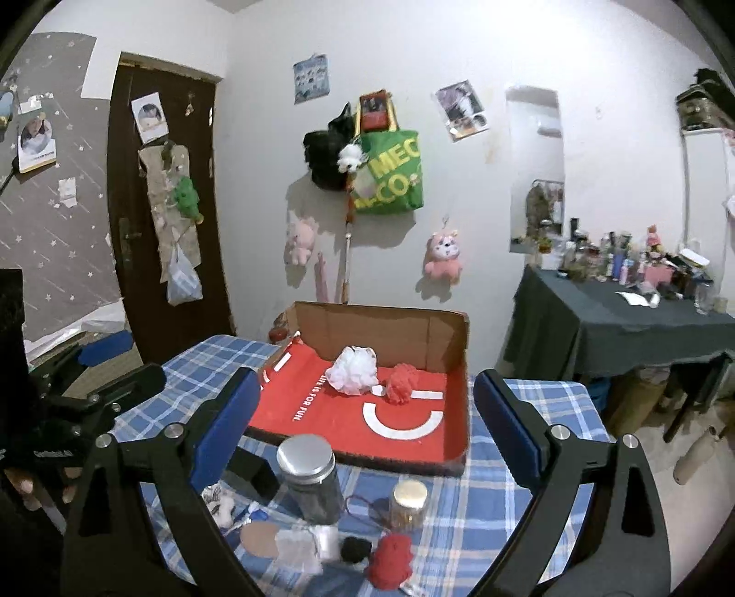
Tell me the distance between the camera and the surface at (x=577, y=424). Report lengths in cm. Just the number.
34.4
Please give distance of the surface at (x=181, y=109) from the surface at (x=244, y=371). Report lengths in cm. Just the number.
185.5
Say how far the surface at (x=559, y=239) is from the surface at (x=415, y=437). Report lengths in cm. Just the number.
124.3
